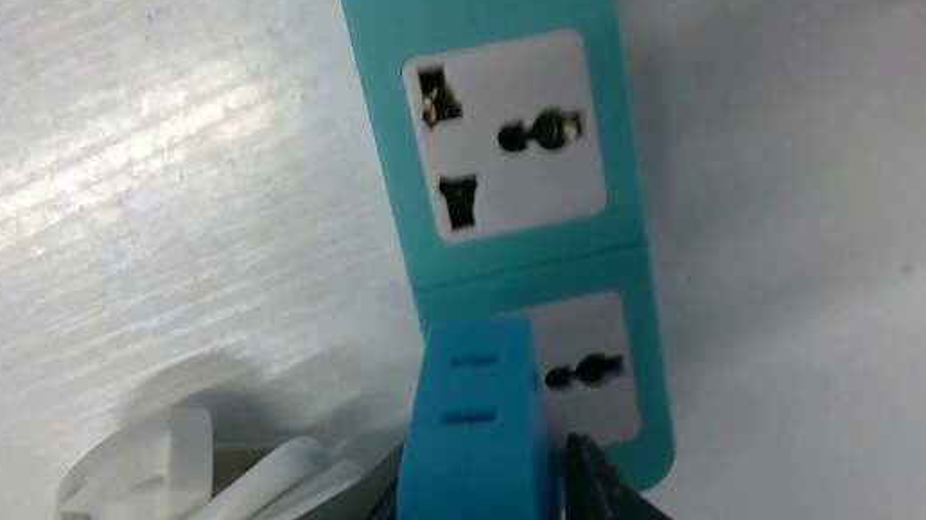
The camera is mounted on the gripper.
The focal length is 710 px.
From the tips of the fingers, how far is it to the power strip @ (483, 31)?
About 8.1 cm

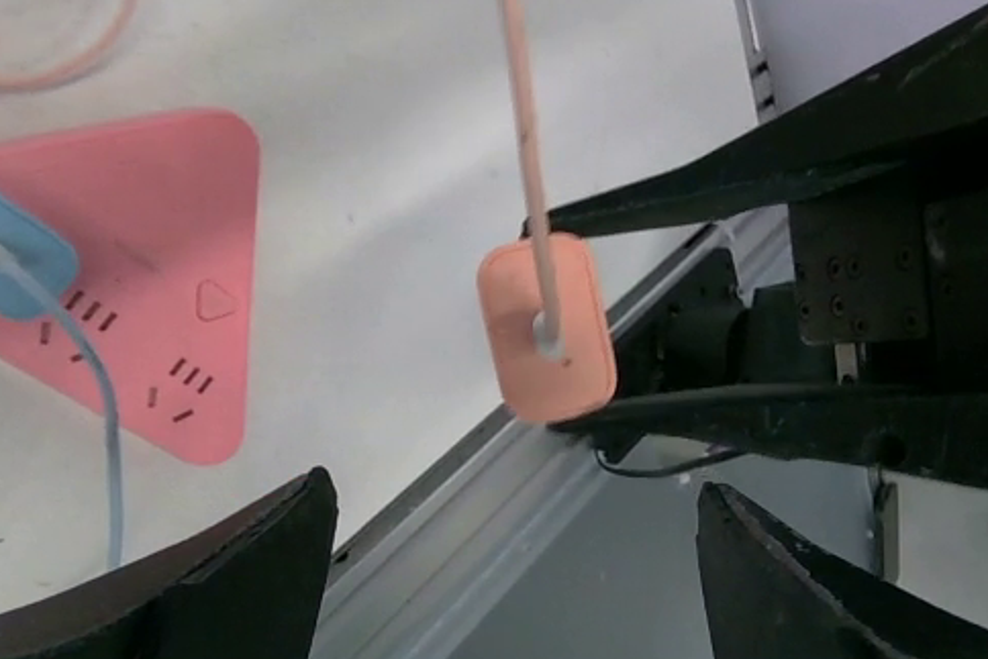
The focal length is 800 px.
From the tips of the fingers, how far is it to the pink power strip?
About 20.2 cm

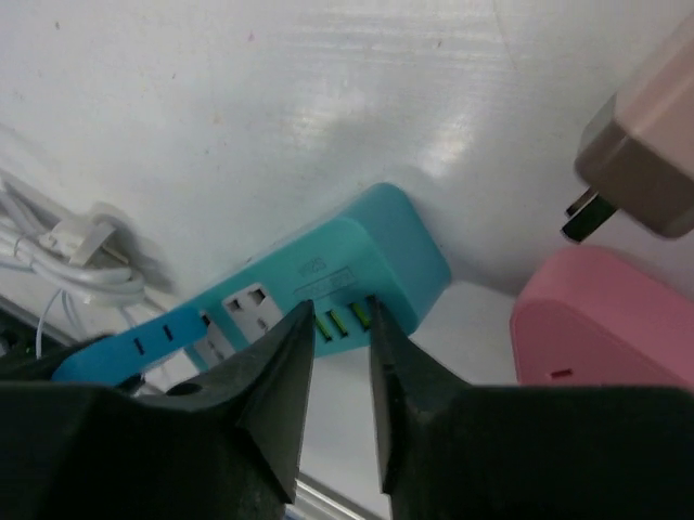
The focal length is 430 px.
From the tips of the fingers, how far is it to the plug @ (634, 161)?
About 9.7 cm

